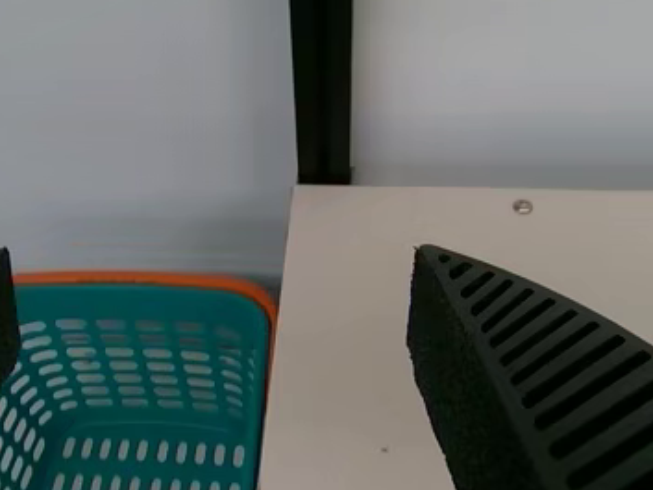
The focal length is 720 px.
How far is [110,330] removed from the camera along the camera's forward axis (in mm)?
605

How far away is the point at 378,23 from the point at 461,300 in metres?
0.442

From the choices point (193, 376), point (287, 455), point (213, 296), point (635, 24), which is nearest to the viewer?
point (287, 455)

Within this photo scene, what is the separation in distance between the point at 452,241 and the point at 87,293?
293 millimetres

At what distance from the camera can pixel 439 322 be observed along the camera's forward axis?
0.121 meters

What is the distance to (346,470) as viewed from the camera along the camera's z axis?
41.8 centimetres

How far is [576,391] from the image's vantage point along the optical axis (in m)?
0.094

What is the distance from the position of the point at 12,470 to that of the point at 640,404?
61.5cm

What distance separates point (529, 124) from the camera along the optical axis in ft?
1.901

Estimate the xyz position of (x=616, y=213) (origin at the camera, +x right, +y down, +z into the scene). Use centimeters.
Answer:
(20.9, -2.3, 54.6)

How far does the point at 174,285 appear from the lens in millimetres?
568

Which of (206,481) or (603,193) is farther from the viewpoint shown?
(206,481)

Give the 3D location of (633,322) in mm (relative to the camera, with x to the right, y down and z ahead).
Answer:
(197, 51, 486)

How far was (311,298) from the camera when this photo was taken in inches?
19.62

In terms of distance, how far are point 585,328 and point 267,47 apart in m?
0.471

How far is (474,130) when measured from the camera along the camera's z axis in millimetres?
587

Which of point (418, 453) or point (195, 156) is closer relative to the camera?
point (418, 453)

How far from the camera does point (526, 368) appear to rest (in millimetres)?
100

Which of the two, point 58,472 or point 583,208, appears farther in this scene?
point 58,472

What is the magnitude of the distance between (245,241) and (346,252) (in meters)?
0.200

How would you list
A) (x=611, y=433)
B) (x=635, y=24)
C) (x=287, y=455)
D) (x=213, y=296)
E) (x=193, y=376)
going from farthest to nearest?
(x=193, y=376)
(x=213, y=296)
(x=635, y=24)
(x=287, y=455)
(x=611, y=433)

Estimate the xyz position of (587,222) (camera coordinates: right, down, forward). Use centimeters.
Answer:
(18.7, -1.6, 54.1)

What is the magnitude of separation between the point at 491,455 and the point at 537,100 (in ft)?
1.652
